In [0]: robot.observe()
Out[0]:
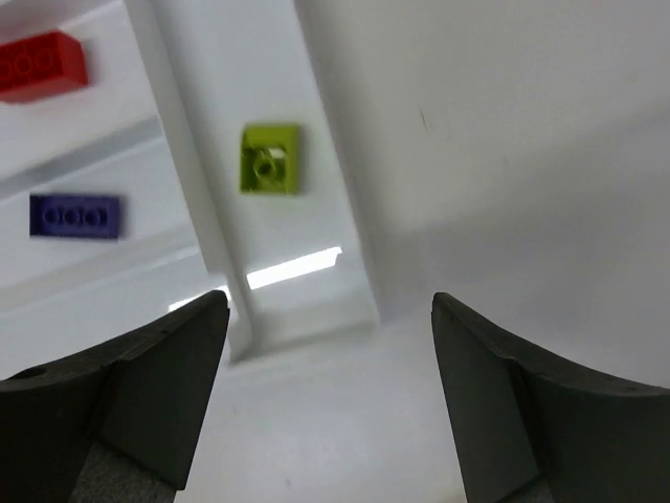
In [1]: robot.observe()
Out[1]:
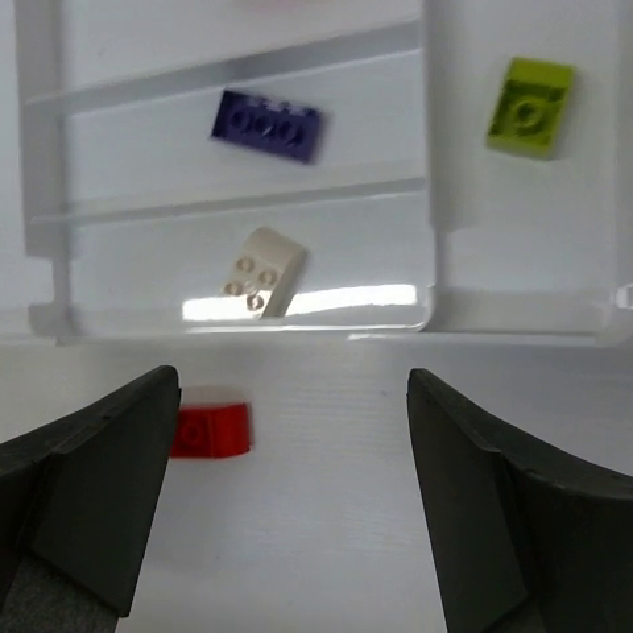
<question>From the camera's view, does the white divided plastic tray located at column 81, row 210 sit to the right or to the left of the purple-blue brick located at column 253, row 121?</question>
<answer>Left.</answer>
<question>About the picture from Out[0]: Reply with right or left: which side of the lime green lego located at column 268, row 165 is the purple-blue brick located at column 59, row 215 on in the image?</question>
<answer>Left.</answer>
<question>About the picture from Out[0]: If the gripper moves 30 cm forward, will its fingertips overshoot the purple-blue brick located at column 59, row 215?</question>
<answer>Yes.</answer>
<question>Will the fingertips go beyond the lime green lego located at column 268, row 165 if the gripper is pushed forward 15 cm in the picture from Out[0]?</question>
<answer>Yes.</answer>
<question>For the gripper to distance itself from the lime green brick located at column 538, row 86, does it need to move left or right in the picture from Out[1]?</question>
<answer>Left.</answer>
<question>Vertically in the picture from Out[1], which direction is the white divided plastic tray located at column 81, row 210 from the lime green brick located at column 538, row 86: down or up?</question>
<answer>Down.</answer>
